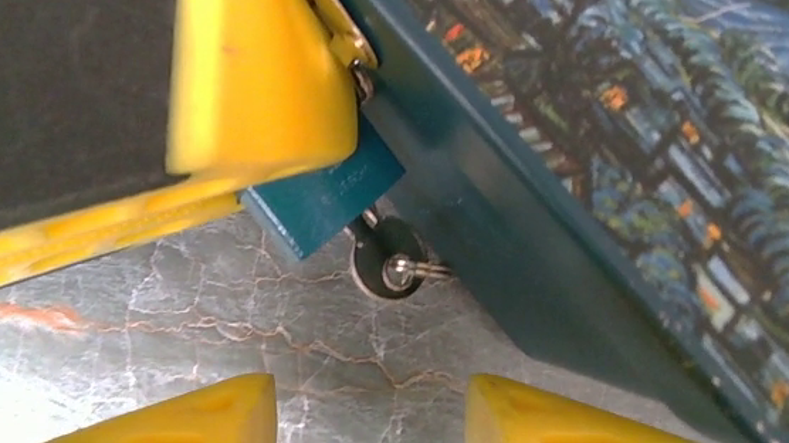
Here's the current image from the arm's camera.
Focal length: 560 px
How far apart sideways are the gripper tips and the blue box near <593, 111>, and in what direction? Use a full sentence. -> The horizontal offset in the image from the tool tip to the blue box near <593, 111> is 2.5 centimeters to the right.
